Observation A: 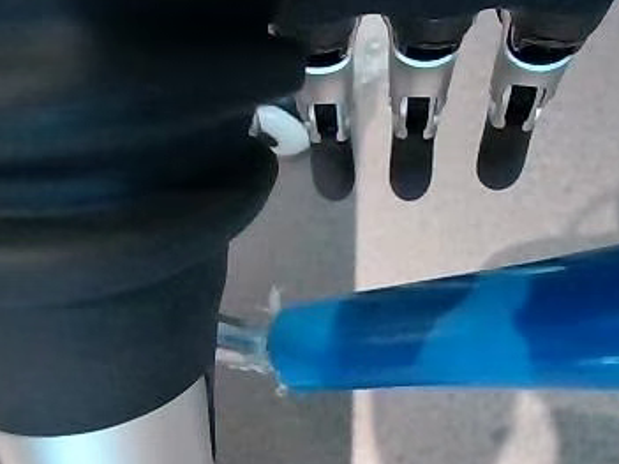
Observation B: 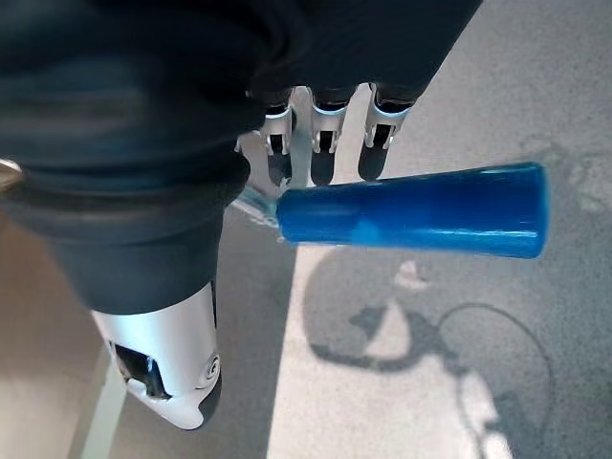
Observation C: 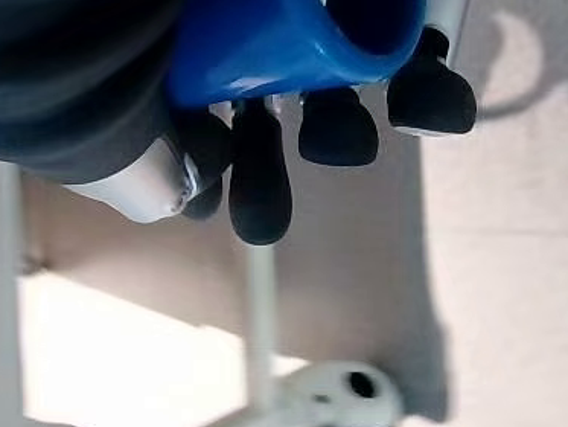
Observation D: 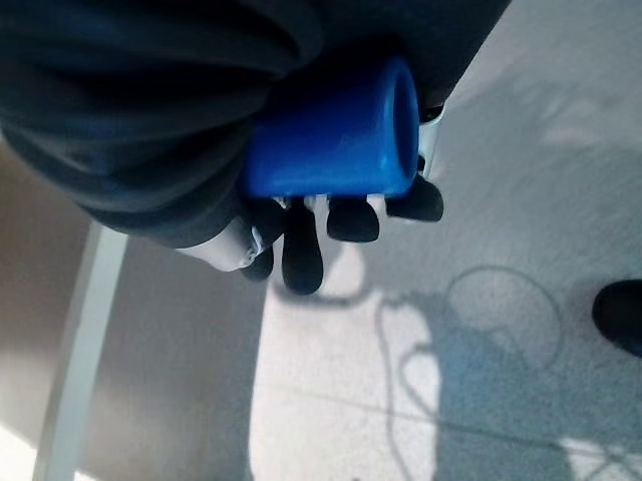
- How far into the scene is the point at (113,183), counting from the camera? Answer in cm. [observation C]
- approximately 9.9cm
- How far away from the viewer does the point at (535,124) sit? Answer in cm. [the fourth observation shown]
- approximately 38.6cm
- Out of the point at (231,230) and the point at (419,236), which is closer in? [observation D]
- the point at (231,230)
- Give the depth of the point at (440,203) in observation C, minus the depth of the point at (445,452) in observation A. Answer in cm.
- 13.1cm
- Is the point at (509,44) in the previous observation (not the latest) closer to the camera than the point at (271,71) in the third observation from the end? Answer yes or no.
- no
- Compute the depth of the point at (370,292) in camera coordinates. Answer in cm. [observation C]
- approximately 64.8cm
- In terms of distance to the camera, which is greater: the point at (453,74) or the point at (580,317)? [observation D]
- the point at (580,317)
